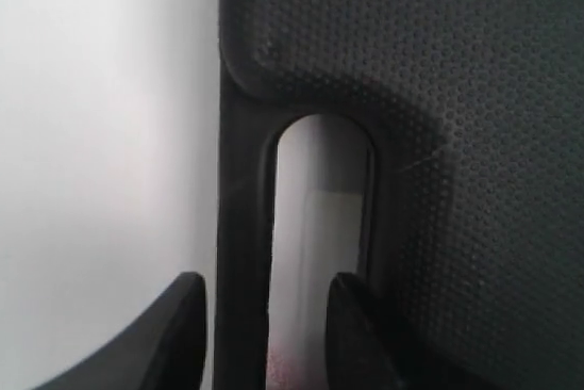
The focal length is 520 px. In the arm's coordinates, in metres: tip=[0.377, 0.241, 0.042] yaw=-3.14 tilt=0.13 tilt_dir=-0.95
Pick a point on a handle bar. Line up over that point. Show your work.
Handle bar: pixel (242, 234)
Spot straight below the gripper: (267, 326)
Error right in the picture ~ -0.007 m
Error up in the picture ~ 0.023 m
Picture right, in the arm's axes = (cos(yaw), sin(yaw)) = (cos(-3.14), sin(-3.14)) = (-1.000, -0.002)
Picture up, in the arm's axes = (-sin(yaw), cos(yaw)) = (0.002, -1.000)
Move = error right * picture right + error up * picture up = -0.007 * (-1.000, -0.002) + 0.023 * (0.002, -1.000) = (0.007, -0.023) m
New position = tip + move = (0.377, 0.241) + (0.007, -0.023) = (0.384, 0.218) m
Distance to move = sqrt(0.007**2 + (-0.023)**2) = 0.024 m
Lined up to begin with (within 0.02 m)? 0.024 >= 0.02, so no
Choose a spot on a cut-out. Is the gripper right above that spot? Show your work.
Cut-out: pixel (319, 225)
Spot straight below the gripper: (267, 326)
Error right in the picture ~ 0.014 m
Error up in the picture ~ 0.011 m
Picture right, in the arm's axes = (cos(yaw), sin(yaw)) = (cos(-3.14), sin(-3.14)) = (-1.000, -0.002)
Picture up, in the arm's axes = (-sin(yaw), cos(yaw)) = (0.002, -1.000)
Move = error right * picture right + error up * picture up = 0.014 * (-1.000, -0.002) + 0.011 * (0.002, -1.000) = (-0.014, -0.011) m
New position = tip + move = (0.377, 0.241) + (-0.014, -0.011) = (0.363, 0.230) m
Distance to move = sqrt((-0.014)**2 + (-0.011)**2) = 0.018 m
Lined up (within 0.02 m)? 0.018 < 0.02, so yes
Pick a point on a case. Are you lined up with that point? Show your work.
Case: pixel (484, 97)
Spot straight below the gripper: (267, 326)
Error right in the picture ~ 0.040 m
Error up in the picture ~ 0.055 m
Picture right, in the arm's axes = (cos(yaw), sin(yaw)) = (cos(-3.14), sin(-3.14)) = (-1.000, -0.002)
Picture up, in the arm's axes = (-sin(yaw), cos(yaw)) = (0.002, -1.000)
Move = error right * picture right + error up * picture up = 0.040 * (-1.000, -0.002) + 0.055 * (0.002, -1.000) = (-0.040, -0.055) m
New position = tip + move = (0.377, 0.241) + (-0.040, -0.055) = (0.337, 0.186) m
Distance to move = sqrt((-0.040)**2 + (-0.055)**2) = 0.068 m
Lined up (within 0.02 m)? 0.068 >= 0.02, so no
